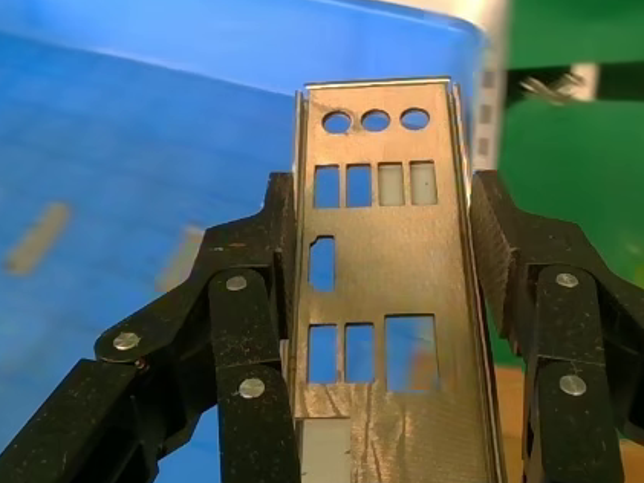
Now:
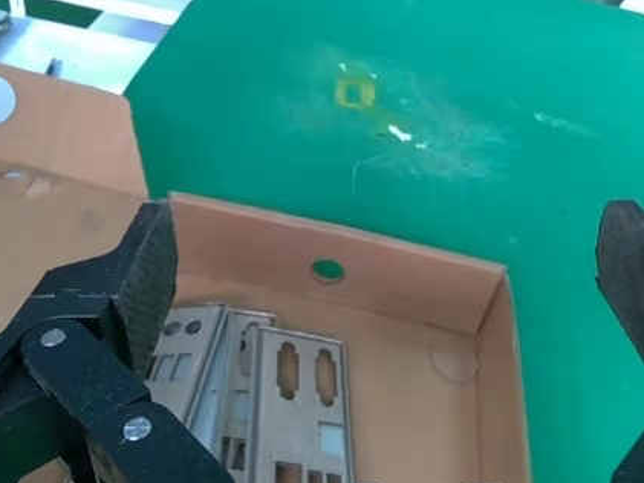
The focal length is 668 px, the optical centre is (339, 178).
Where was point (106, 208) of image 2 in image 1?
hidden
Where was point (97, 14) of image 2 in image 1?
hidden
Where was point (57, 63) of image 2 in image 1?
hidden
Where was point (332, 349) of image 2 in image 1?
out of view
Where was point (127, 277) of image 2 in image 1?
on the gripper
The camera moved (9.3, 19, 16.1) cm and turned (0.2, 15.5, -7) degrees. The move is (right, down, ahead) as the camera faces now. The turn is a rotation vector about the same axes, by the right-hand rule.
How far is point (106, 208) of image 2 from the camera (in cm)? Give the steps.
Match in image 1: hidden, so can't triangulate
Estimated depth ~ 31.6 cm
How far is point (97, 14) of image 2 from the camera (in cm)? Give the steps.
Match in image 1: hidden, so can't triangulate
Estimated depth ~ 185.8 cm
